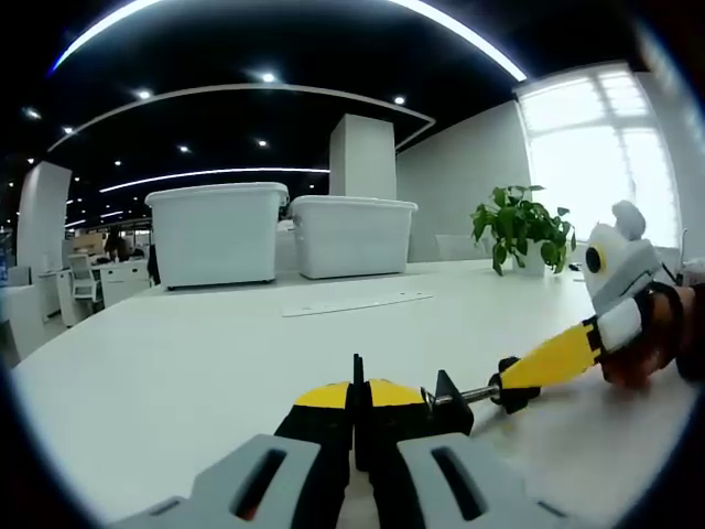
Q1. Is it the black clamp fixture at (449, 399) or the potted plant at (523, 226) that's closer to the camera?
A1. The black clamp fixture

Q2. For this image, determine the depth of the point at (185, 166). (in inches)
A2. Approximately 135.4 in

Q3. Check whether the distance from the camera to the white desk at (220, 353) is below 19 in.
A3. Yes

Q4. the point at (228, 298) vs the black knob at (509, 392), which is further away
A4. The point at (228, 298)

